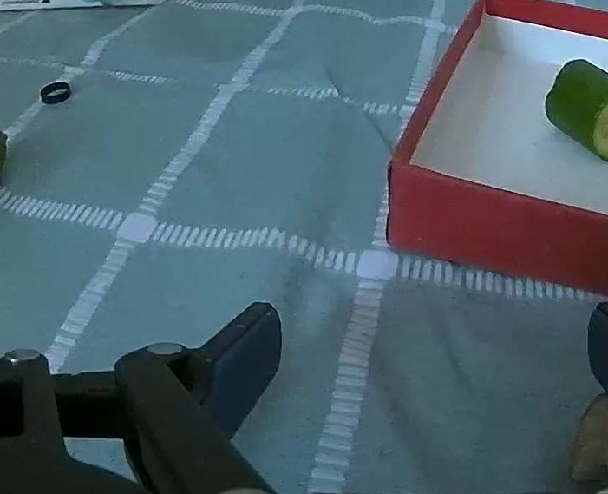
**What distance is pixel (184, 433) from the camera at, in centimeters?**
About 8.2 cm.

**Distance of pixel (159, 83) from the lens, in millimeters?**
That's 310 mm.

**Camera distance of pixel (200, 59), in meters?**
Maybe 0.330 m.

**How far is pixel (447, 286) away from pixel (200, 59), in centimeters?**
That's roughly 19.5 cm.

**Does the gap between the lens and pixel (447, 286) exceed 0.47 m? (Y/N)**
N

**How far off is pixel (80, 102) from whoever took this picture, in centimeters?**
Estimated at 29.7 cm.

